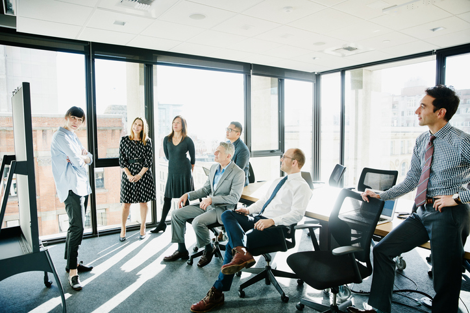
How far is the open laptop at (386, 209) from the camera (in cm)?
271.5
